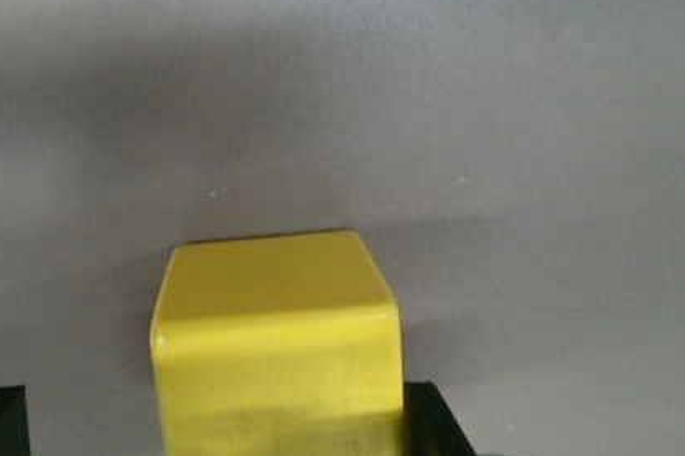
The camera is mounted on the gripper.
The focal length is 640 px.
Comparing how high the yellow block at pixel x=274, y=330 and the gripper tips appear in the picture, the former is higher.
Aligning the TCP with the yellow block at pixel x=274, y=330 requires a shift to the right.
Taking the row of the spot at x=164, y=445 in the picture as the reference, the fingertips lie above it.
